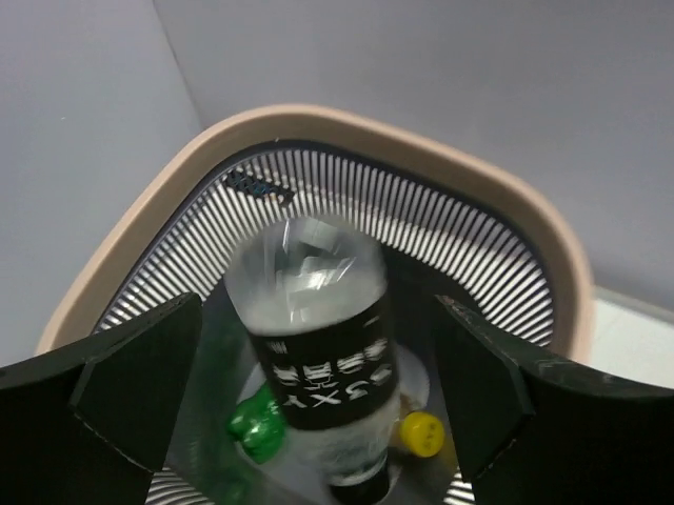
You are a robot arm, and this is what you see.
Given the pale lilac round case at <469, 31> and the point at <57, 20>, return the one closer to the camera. There isn't a pale lilac round case in this view.
what depth is the point at <566, 417> at I'd estimate 6.2 centimetres.
Can the camera see the bin right now? yes
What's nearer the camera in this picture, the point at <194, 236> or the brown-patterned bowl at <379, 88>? I can't find the brown-patterned bowl in this picture.
